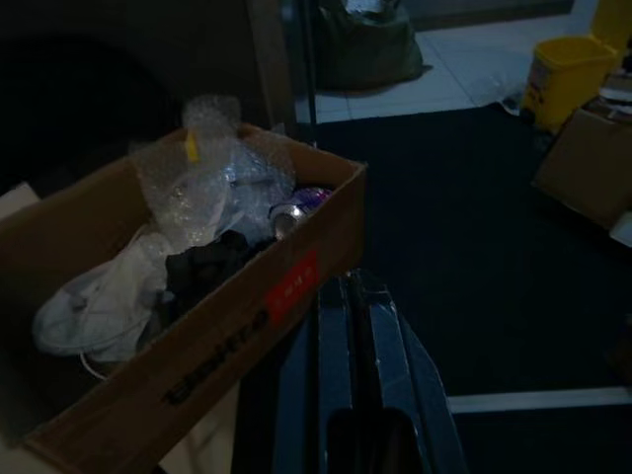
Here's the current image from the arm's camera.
1. What is the depth value of the spot at pixel (69, 446) (centimetres)? No need to be exact. Say it as you would aloud.
Thirty-two centimetres
2. Give me the direct distance from the spot at pixel (74, 331) to the spot at pixel (259, 88). (in centimetres) No need to be exact. Say it as you would aloud.
Fifty-one centimetres
3. Given the spot at pixel (179, 396) and the spot at pixel (259, 88), return the one farther from the camera.
The spot at pixel (259, 88)
